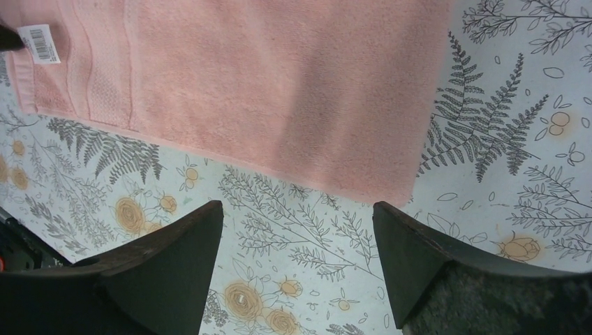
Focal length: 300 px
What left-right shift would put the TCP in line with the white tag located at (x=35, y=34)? Left 9.1 inches.
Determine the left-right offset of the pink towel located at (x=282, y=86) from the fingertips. Left 0.5 inches.
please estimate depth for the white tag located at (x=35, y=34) 10.4 inches.
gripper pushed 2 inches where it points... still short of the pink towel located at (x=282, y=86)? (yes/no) Yes.
